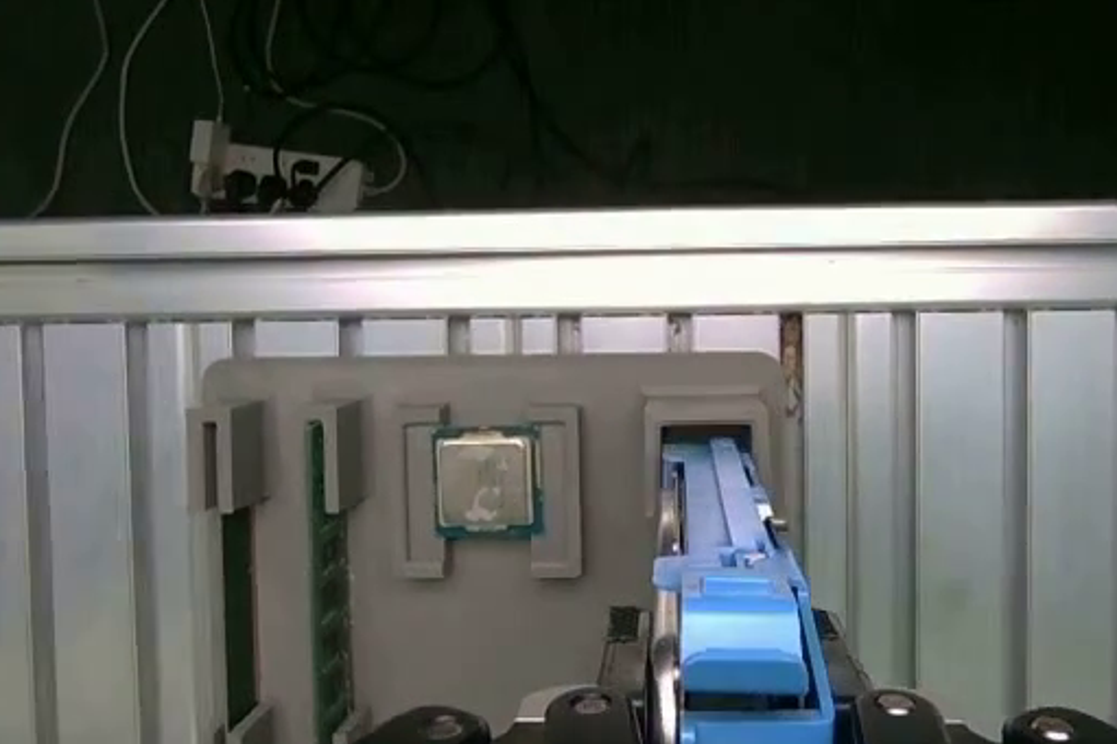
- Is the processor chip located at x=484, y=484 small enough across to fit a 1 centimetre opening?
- no
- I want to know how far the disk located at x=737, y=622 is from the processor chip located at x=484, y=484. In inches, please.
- About 7 inches, straight-line.
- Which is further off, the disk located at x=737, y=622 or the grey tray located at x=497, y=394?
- I'd go with the grey tray.
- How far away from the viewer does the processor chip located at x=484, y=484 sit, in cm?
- 29 centimetres from the camera.
